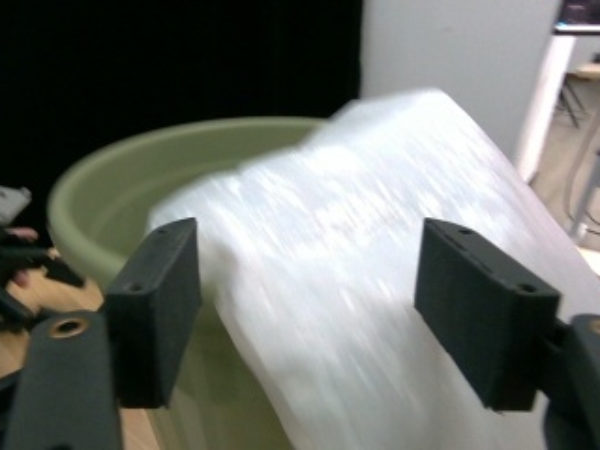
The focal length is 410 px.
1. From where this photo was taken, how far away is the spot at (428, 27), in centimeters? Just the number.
173
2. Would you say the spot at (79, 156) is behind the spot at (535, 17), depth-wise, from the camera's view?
no
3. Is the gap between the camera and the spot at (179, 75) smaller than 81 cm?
no
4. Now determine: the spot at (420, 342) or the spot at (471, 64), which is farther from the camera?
spot at (471, 64)
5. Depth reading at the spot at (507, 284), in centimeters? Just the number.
8
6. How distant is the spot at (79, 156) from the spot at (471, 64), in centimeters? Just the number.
152
